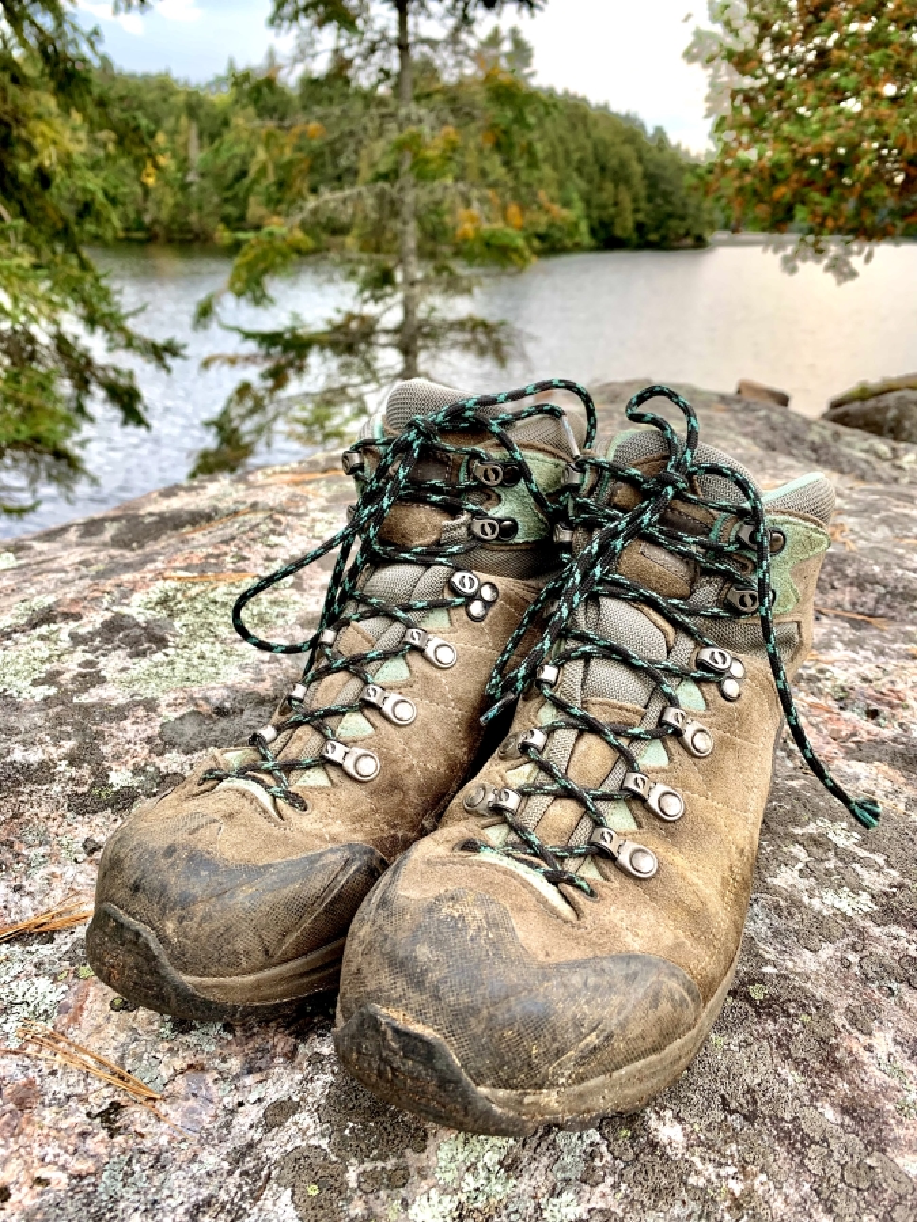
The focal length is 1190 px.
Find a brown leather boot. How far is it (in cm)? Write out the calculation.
Location: (602, 812)
Edge pixels: (466, 1127), (743, 470)
Apparent size = √((743 - 466)² + (1127 - 470)²) = 713 px
True size ≈ 22.8 cm
Depth = focal length · true size / apparent size = 1190 · 22.8 / 713 = 38.1 cm
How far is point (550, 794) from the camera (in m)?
0.383
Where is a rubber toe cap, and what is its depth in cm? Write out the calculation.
Location: (507, 991)
Edge pixels: (347, 948), (681, 1038)
Apparent size = √((681 - 347)² + (1038 - 948)²) = 346 px
True size ≈ 9.6 cm
Depth = focal length · true size / apparent size = 1190 · 9.6 / 346 = 33.0 cm
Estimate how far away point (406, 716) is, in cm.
41.6
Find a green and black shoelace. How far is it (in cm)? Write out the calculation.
Location: (679, 614)
Edge pixels: (553, 879), (692, 410)
Apparent size = √((692 - 553)² + (879 - 410)²) = 489 px
True size ≈ 17.3 cm
Depth = focal length · true size / apparent size = 1190 · 17.3 / 489 = 42.1 cm
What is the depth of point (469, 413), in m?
0.444
